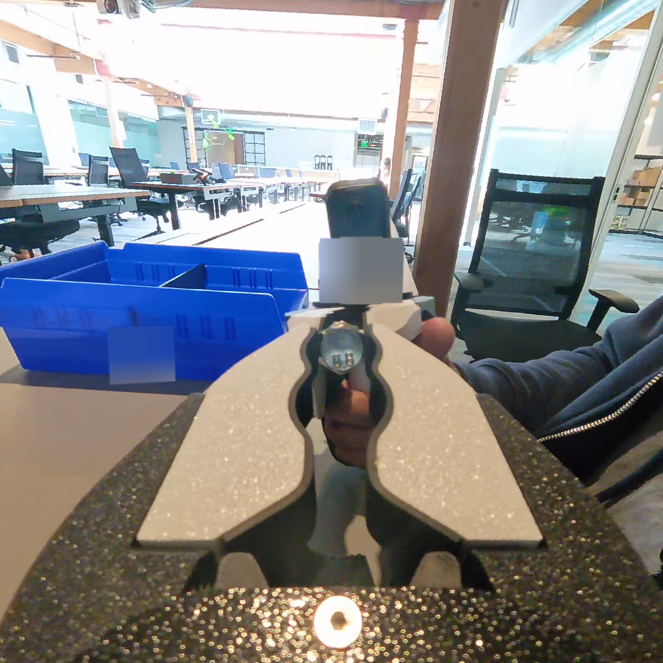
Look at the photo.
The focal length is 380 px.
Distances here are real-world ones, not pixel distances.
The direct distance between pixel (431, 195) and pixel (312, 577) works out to 1.76 meters.
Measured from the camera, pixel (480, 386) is 0.31 meters away.
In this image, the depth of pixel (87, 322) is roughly 0.38 meters.
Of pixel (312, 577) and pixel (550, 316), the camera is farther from pixel (550, 316).
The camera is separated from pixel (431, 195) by 1.74 meters.
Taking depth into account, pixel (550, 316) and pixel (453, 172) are 0.74 meters apart.
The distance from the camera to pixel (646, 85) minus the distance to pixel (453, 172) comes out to 0.74 meters.
